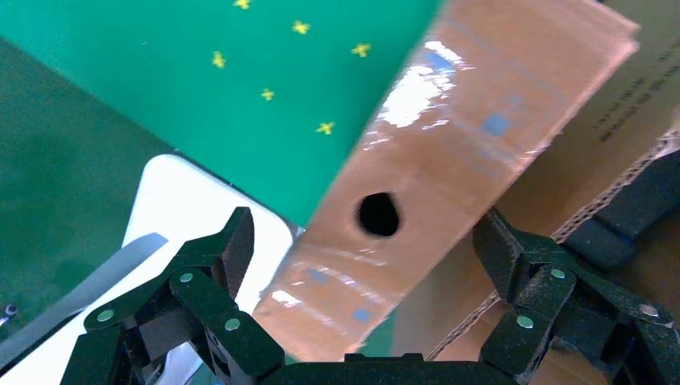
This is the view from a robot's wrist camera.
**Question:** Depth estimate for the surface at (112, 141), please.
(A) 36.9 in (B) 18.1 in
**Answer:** (B) 18.1 in

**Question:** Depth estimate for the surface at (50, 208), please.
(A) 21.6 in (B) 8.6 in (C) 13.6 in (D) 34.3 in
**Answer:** (A) 21.6 in

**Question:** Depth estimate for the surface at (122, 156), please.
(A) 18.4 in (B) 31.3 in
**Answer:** (A) 18.4 in

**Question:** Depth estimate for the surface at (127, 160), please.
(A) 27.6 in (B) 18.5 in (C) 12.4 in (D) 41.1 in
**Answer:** (B) 18.5 in

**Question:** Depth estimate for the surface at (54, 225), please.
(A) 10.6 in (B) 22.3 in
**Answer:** (B) 22.3 in

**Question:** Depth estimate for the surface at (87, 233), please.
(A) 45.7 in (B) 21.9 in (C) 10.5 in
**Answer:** (B) 21.9 in

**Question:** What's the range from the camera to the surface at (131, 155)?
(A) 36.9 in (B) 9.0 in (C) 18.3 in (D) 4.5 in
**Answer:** (C) 18.3 in

